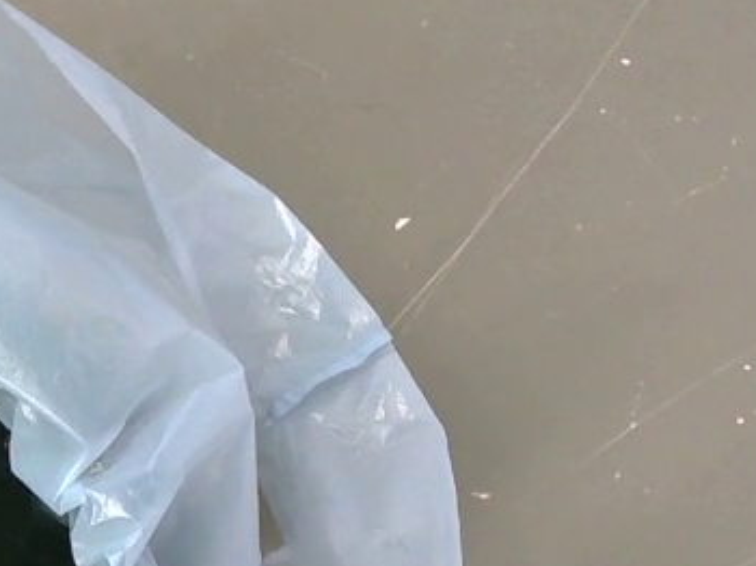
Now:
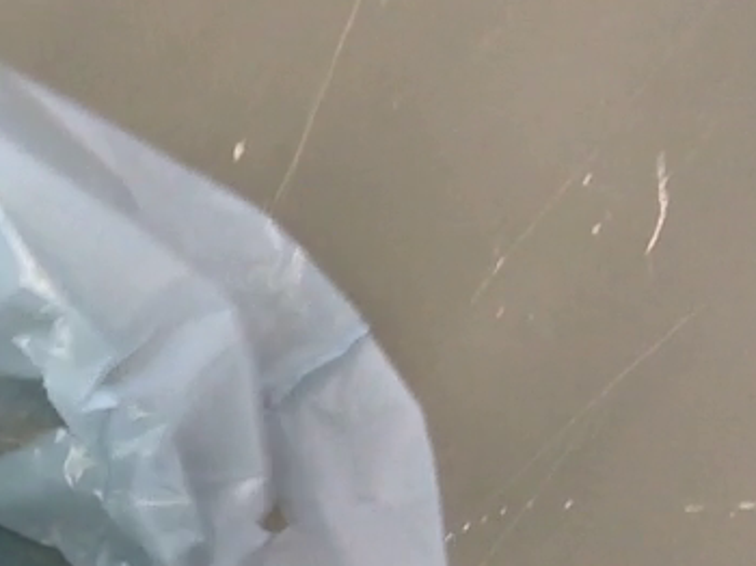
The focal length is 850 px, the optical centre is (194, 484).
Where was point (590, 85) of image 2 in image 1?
out of view
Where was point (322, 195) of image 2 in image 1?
[474, 299]
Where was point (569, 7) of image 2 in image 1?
out of view
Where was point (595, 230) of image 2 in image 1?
[739, 420]
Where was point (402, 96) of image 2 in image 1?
[588, 222]
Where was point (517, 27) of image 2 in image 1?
[728, 187]
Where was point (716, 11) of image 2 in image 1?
out of view
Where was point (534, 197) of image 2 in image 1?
[688, 369]
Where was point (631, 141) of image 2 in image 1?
out of view
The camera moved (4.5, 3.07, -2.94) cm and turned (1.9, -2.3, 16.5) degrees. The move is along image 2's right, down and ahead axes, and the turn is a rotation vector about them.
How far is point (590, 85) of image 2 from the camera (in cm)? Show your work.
Same point in image 1: out of view, so can't triangulate
Estimated depth ~ 34.9 cm
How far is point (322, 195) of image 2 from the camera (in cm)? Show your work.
Same point in image 1: (474, 299)
Lens distortion: small
With the camera's turn undone = (474, 299) rotated by (-1.9, 2.3, -16.5) degrees = (449, 249)
Shift in x = 449 - 322 = 127 px
Pixels from centre = 449 - 194 = 255 px
Depth = (focal length * move right - pixels from centre * move ahead) / shift = (850 * 4.5 - 255 * (-2.94)) / 127 = (3825 - (-749.7)) / 127 = 4574.7 / 127 = 36.0 cm
